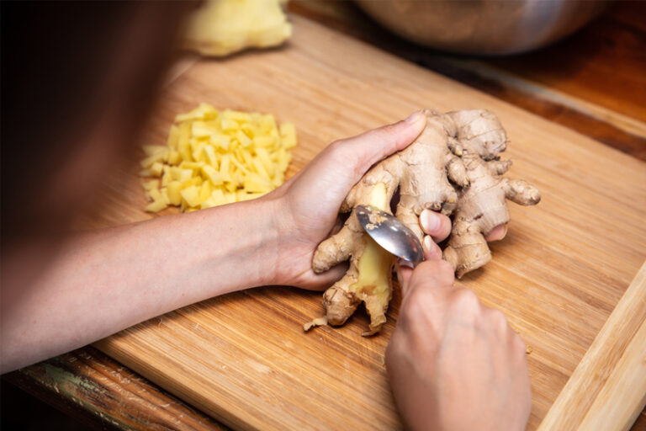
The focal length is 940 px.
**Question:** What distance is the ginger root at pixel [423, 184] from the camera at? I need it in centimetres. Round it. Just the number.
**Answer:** 64

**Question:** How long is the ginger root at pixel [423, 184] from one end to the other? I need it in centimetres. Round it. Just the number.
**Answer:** 19

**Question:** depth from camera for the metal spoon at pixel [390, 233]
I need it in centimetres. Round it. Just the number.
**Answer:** 60

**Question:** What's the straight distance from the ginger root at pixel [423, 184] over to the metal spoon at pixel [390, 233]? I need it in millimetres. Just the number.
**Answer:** 54

